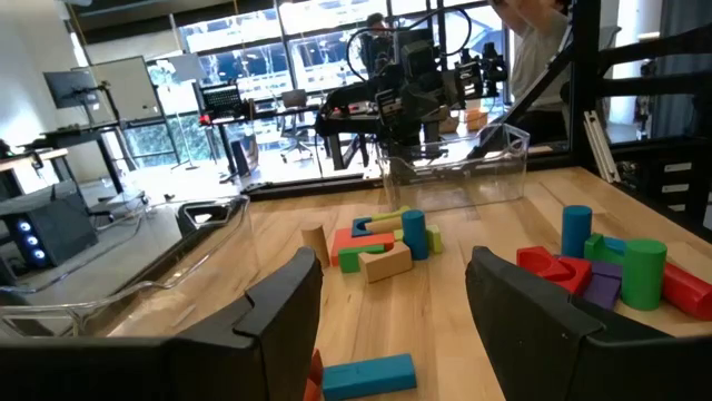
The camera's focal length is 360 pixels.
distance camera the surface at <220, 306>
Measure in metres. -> Roughly 0.425 metres.
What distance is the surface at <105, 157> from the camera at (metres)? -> Depth: 3.287 metres.
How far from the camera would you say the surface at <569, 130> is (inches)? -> Close to 27.4 inches.
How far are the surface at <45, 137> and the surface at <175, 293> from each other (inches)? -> About 130.1 inches, straight-line.
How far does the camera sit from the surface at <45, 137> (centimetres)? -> Roughly 281.5 centimetres.
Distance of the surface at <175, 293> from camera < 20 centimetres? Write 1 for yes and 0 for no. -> 0
